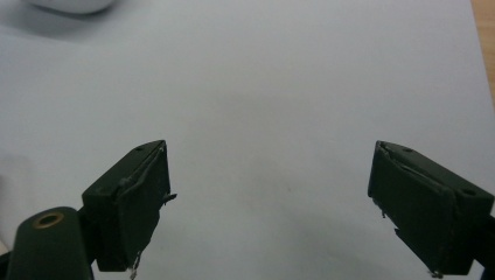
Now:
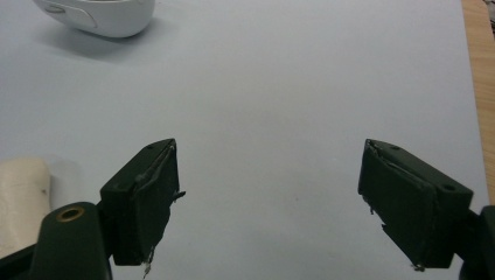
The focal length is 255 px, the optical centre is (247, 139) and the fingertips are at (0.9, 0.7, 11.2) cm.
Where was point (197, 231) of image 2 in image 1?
[181, 231]
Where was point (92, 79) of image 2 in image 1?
[51, 62]
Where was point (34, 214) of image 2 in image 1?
out of view
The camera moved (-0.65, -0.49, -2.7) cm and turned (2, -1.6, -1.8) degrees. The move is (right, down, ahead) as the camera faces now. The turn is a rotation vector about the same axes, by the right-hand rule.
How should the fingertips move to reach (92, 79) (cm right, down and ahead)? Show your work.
In image 1: (51, 62)
Lens distortion: small
Corrected for the turn = (51, 62) rotated by (-2, 1.6, 1.8) degrees = (66, 67)
Parallax in x = 66 - 92 = -26 px
Pixels from centre = 66 - 247 = -181 px
Depth = (focal length * move right - pixels from centre * move ahead) / parallax = (255 * (-0.65) - (-181) * (-2.7)) / (-26) = (-165.75 - 488.7) / (-26) = -654.45 / (-26) = 25.2 cm
Right of the camera = (x - centre x) * depth / focal length = (92 - 247) * 25.2 / 255 = -15.3 cm
Down from the camera = (y - centre y) * depth / focal length = (79 - 139) * 25.2 / 255 = -5.9 cm
Offset = (right, down, depth) - fingertips = (-15.3, -5.9, 25.2) - (0.9, 0.7, 11.2) = (-16.2, -6.6, 14.0) cm
Would closing now pinch that exact spot? no
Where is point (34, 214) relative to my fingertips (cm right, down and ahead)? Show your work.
In image 1: out of view, so can't triangulate
Estimated depth: about 14.3 cm
Right of the camera: about -12.1 cm
Down from the camera: about 4.2 cm
Offset = (right, down, depth) - fingertips = (-12.1, 4.2, 14.3) - (0.9, 0.7, 11.2) = (-13.0, 3.5, 3.1) cm
Would closing now pinch that exact spot? no
